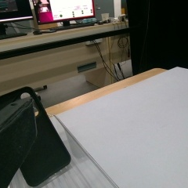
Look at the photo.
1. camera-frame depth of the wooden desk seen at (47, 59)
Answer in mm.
From the lens, the wooden desk seen at (47, 59) is about 1426 millimetres away.
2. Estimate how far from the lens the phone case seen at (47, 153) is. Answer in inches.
The phone case seen at (47, 153) lies at roughly 11.5 inches from the camera.
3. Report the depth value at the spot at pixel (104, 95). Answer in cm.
Measured from the camera, the spot at pixel (104, 95) is 53.3 centimetres away.
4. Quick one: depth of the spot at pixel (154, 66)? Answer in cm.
The z-distance from the camera to the spot at pixel (154, 66) is 144.3 centimetres.
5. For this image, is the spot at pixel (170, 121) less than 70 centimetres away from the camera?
Yep.
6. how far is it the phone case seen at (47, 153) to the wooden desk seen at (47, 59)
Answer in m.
A straight line from the phone case seen at (47, 153) to the wooden desk seen at (47, 59) would be 1.241 metres long.
